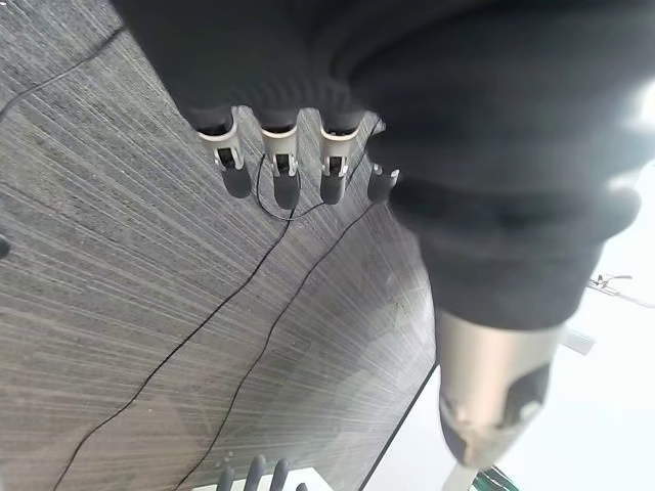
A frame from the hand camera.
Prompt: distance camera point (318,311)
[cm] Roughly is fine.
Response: approx. 133 cm

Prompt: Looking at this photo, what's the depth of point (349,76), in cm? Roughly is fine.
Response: approx. 6 cm

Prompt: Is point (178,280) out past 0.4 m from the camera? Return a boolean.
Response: true

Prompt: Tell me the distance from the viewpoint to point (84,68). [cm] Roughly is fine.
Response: approx. 52 cm

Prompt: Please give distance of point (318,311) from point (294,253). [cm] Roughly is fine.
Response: approx. 35 cm

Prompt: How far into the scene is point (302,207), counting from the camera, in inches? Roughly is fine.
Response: approx. 40 in

